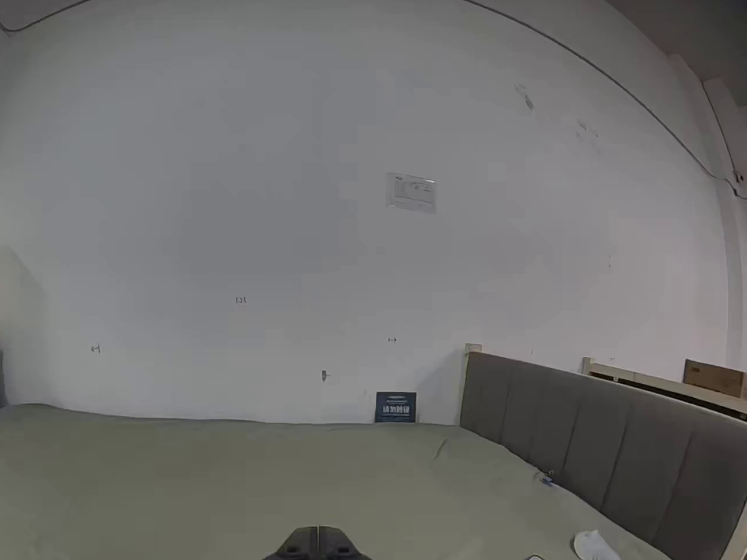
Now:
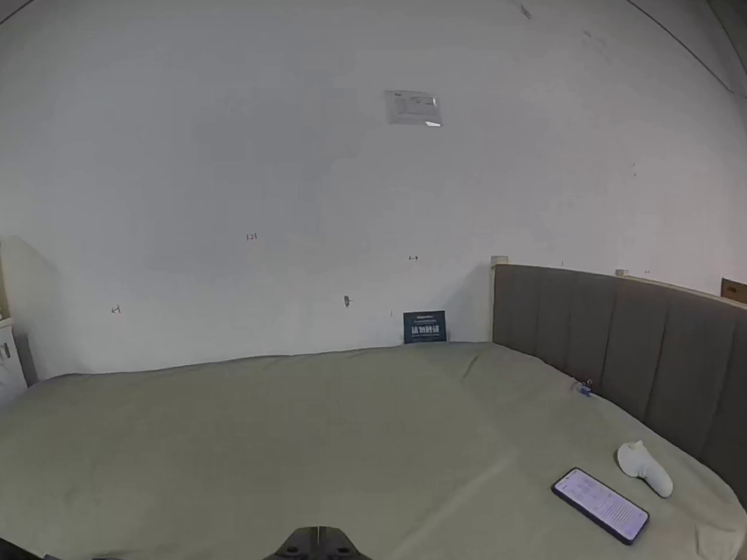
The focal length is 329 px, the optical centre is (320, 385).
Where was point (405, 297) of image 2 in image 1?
[380, 376]
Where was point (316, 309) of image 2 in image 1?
[294, 379]
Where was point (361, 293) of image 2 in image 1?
[337, 368]
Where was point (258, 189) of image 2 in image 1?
[254, 253]
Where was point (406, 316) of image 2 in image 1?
[379, 394]
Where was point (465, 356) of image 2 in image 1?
[434, 439]
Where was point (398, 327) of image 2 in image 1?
[370, 405]
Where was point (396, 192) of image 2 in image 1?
[384, 274]
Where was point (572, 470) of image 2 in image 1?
[530, 557]
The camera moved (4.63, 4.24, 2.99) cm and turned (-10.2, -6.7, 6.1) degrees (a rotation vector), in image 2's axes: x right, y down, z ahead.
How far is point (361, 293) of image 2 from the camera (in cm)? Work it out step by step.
Same point in image 1: (337, 368)
Lens distortion: small
Corrected for the turn = (337, 368) rotated by (10.2, 6.7, -6.1) degrees = (372, 304)
Shift in x = 372 - 361 = 11 px
Pixels from centre = 372 - 320 = 52 px
Depth = (focal length × move right - pixels from centre × move ahead) / shift = (329 × 4.63 - 52 × 2.99) / 11 = (1523.27 - 155.48) / 11 = 1367.79 / 11 = 124.3 cm
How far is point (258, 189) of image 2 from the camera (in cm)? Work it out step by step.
Same point in image 1: (254, 253)
Lens distortion: too large to triangulate
Depth by eye ≈ 108.2 cm
